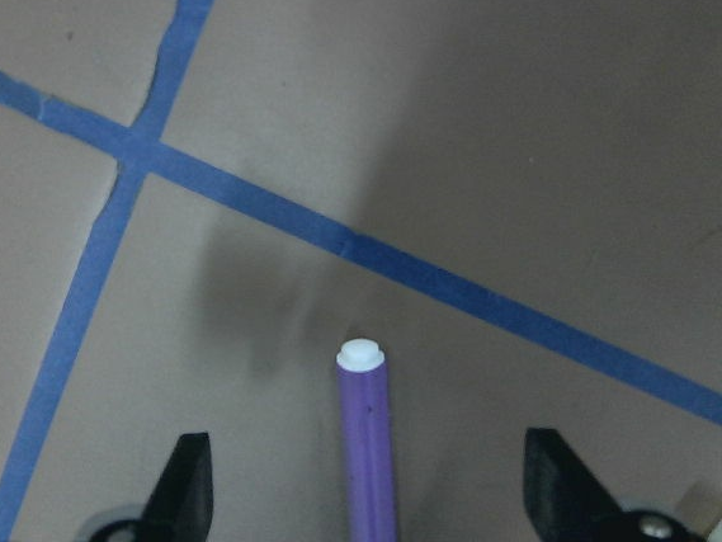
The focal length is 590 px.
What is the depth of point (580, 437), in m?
0.20
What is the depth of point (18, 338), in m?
0.20
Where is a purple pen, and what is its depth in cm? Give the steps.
Location: (362, 367)
Edge pixels: (344, 442), (389, 439)
Size in pixels = √((389 - 344)² + (442 - 439)²) = 45 px
Physical size ≈ 1.4 cm
Distance from the camera = focal length × physical size / size in pixels = 590 × 1.4 / 45 = 18.4 cm
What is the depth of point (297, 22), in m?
0.17
